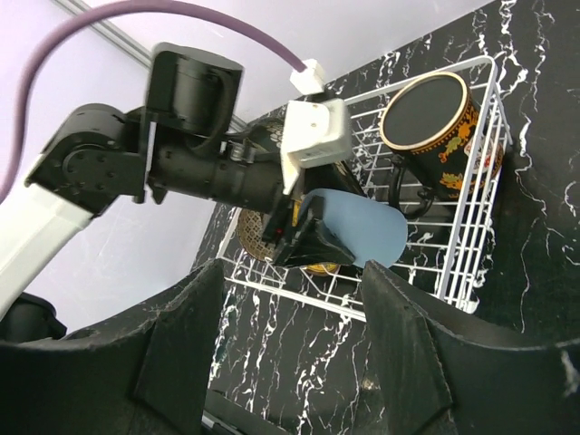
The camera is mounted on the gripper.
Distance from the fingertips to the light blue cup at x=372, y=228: 226 mm.
